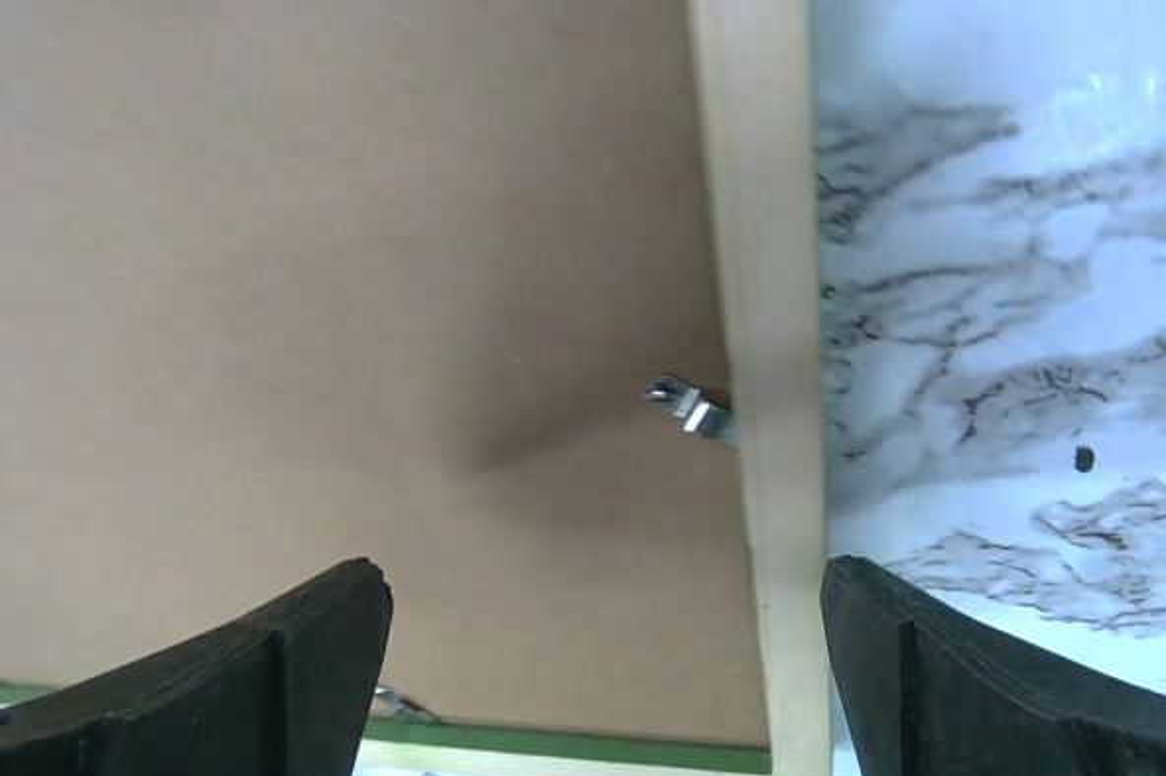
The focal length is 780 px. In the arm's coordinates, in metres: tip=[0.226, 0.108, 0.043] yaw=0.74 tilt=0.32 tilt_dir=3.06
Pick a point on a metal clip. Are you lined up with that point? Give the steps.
Metal clip: pixel (706, 414)
Spot straight below the gripper: (629, 509)
Gap right in the image ≈ 0.016 m
Gap up in the image ≈ 0.026 m
Image right, in the arm's axes = (cos(yaw), sin(yaw)) = (cos(0.74), sin(0.74)) = (0.738, 0.674)
Image up, in the arm's axes = (-sin(yaw), cos(yaw)) = (-0.674, 0.738)
Move = gap right · image right + gap up · image up = 0.016 · (0.738, 0.674) + 0.026 · (-0.674, 0.738) = (-0.006, 0.030) m
New position = tip + move = (0.226, 0.108) + (-0.006, 0.030) = (0.220, 0.138) m
Distance to move = √((-0.006)² + 0.030²) = 0.031 m
Lined up (within 0.02 m)? 0.031 ≥ 0.02, so no
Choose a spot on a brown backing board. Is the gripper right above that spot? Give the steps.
Brown backing board: pixel (351, 266)
Spot straight below the gripper: (629, 509)
Gap right in the image ≈ -0.051 m
Gap up in the image ≈ 0.051 m
Image right, in the arm's axes = (cos(yaw), sin(yaw)) = (cos(0.74), sin(0.74)) = (0.738, 0.674)
Image up, in the arm's axes = (-sin(yaw), cos(yaw)) = (-0.674, 0.738)
Move = gap right · image right + gap up · image up = -0.051 · (0.738, 0.674) + 0.051 · (-0.674, 0.738) = (-0.072, 0.003) m
New position = tip + move = (0.226, 0.108) + (-0.072, 0.003) = (0.154, 0.111) m
Distance to move = √((-0.072)² + 0.003²) = 0.072 m
Lined up (within 0.02 m)? 0.072 ≥ 0.02, so no
